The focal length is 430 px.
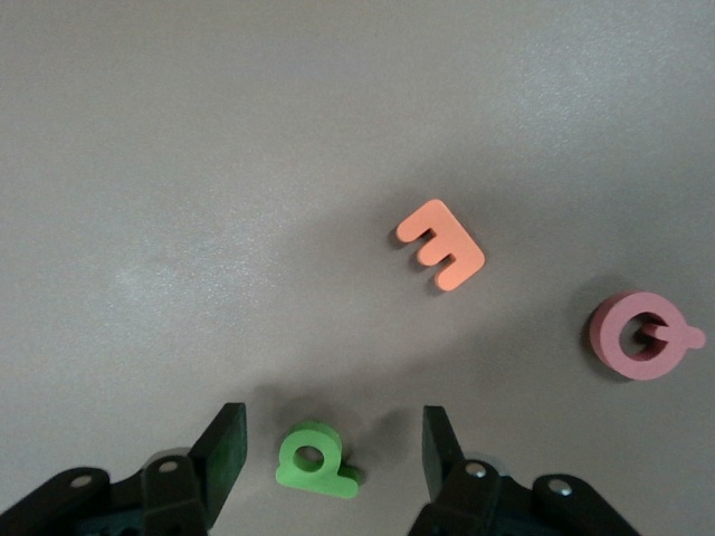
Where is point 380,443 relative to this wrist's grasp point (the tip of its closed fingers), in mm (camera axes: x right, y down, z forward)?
(18, 6, 7)

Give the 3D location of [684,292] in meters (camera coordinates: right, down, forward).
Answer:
(0.124, 0.007, 0.165)

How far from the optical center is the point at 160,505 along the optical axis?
0.09m

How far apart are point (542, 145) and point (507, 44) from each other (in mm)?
40

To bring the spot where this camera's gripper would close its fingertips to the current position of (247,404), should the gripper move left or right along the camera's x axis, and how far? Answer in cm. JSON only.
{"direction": "left", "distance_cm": 3.5}

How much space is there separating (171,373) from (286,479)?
0.06 m

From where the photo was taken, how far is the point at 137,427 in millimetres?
173

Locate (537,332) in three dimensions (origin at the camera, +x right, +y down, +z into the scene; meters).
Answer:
(0.068, 0.023, 0.167)

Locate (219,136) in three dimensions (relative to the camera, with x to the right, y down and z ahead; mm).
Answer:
(-54, -52, 165)

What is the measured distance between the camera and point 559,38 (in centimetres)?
16.1

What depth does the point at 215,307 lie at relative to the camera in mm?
169

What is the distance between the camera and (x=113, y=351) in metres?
0.17

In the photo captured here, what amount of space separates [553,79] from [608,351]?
103 millimetres

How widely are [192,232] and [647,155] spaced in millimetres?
176

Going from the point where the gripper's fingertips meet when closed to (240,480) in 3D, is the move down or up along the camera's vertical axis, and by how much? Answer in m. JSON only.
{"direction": "down", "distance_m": 0.022}

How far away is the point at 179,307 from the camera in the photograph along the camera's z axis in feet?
0.56

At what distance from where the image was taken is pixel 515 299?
0.17m

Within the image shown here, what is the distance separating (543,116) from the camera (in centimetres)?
16.2

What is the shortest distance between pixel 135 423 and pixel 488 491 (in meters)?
0.14

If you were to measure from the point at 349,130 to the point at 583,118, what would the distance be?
3.49 inches

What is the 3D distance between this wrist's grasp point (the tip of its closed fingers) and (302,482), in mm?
22

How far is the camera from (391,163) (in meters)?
0.16
